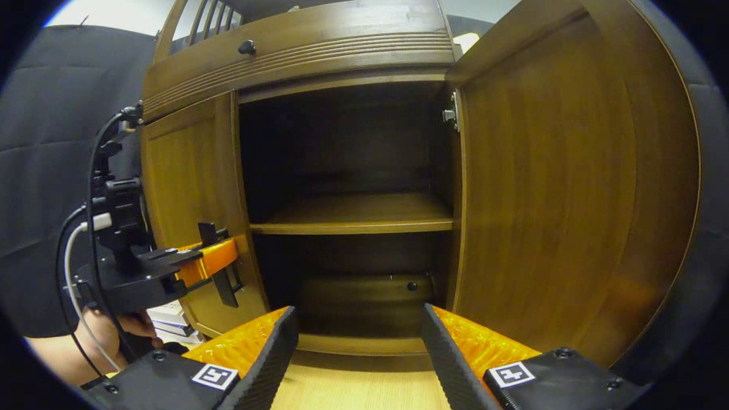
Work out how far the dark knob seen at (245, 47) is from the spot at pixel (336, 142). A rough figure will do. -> 37 centimeters
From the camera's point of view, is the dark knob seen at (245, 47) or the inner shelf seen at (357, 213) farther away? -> the inner shelf
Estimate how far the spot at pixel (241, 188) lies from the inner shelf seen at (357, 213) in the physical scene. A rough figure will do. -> 18 centimeters
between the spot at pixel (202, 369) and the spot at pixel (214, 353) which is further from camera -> the spot at pixel (214, 353)
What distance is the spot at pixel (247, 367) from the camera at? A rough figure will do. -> 8 centimeters
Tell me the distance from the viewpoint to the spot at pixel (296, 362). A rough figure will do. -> 47 centimeters
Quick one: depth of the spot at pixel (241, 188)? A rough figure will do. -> 31 centimeters
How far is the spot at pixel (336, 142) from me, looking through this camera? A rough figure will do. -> 62 centimeters
